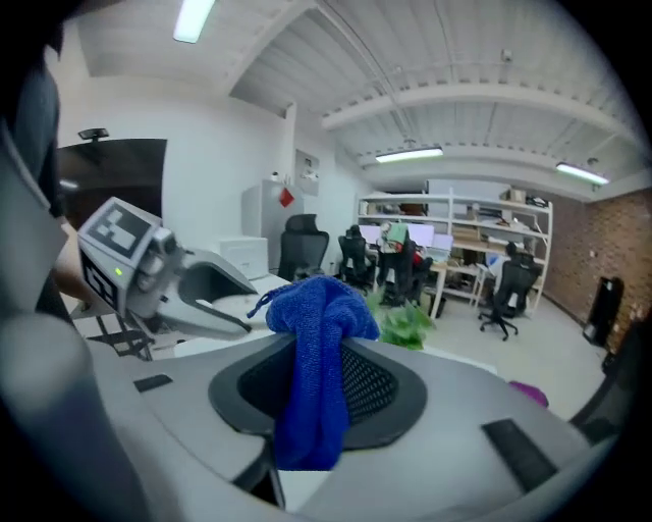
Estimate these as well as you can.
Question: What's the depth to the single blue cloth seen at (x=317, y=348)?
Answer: About 0.3 feet

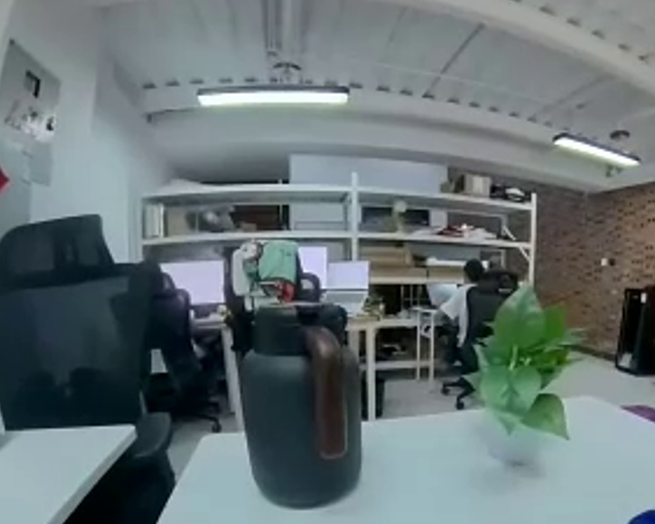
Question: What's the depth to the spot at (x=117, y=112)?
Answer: About 9.1 feet

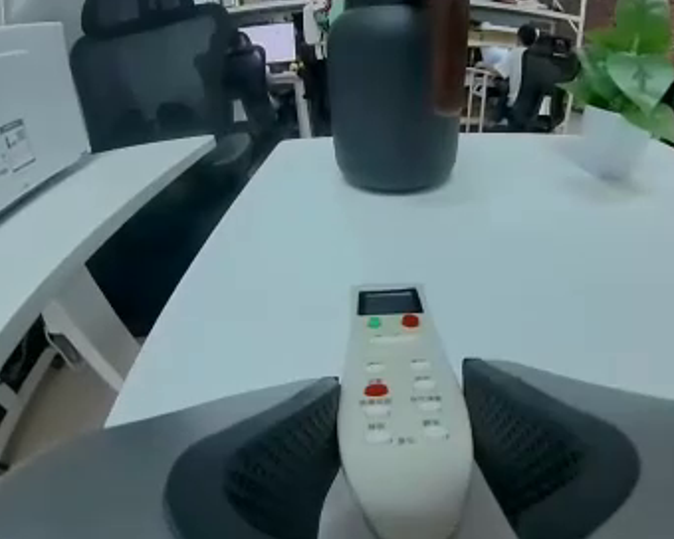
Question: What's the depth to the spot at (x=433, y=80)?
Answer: About 0.5 feet

